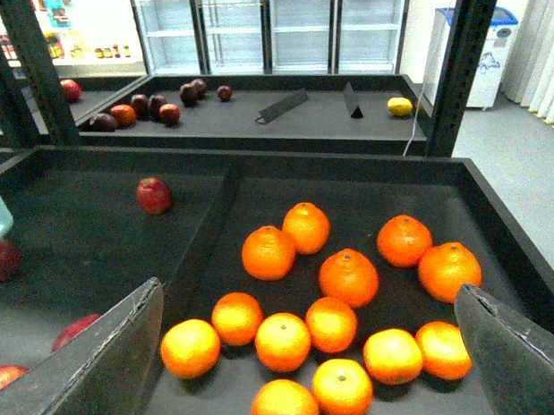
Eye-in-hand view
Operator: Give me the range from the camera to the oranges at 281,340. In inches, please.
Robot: 18.6 in
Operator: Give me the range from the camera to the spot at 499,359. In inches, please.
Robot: 3.2 in
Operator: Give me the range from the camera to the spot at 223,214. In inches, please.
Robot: 32.3 in
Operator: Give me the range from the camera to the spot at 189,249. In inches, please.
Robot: 25.4 in
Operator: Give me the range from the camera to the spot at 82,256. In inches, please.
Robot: 28.8 in
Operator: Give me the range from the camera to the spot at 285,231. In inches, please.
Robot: 27.4 in
